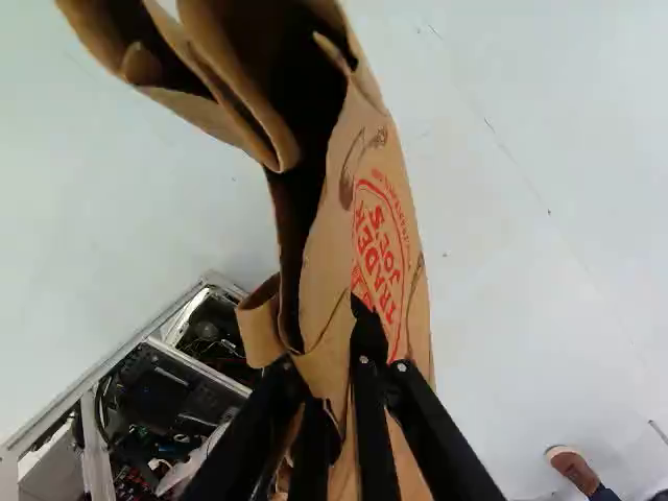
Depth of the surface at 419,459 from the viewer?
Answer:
~10.3 centimeters.
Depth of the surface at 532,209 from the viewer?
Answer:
~64.0 centimeters.
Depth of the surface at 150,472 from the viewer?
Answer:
~41.4 centimeters.
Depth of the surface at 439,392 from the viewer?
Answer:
~84.4 centimeters.
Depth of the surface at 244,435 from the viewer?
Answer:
~9.2 centimeters.
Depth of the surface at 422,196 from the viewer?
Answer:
~62.5 centimeters.
